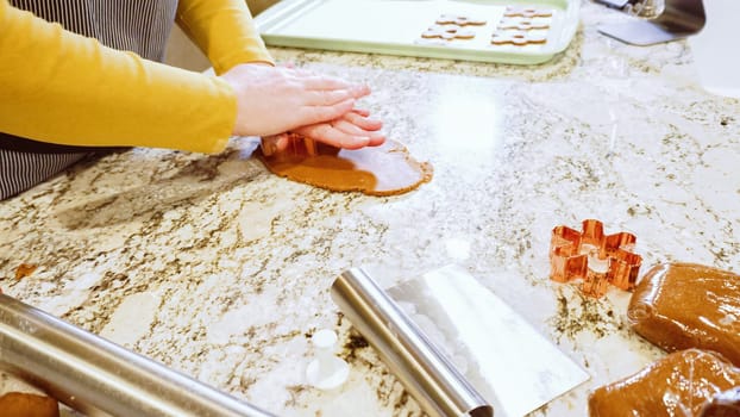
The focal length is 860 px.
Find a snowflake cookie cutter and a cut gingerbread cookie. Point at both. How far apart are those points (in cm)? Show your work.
Snowflake cookie cutter: pixel (594, 257), depth ≈ 81.7 cm
Cut gingerbread cookie: pixel (516, 38), depth ≈ 124.5 cm
Offset in the image plane ≈ 29.2 cm
Depth offset = 124.5 - 81.7 = 42.8 cm
Distance = sqrt(offset in the image plane^2 + depth offset^2) = sqrt(29.2^2 + 42.8^2) = 51.8 cm
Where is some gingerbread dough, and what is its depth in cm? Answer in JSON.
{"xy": [350, 167], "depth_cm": 96.6}
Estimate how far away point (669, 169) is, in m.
0.940
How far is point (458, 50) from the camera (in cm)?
121.8
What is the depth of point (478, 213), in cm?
88.9
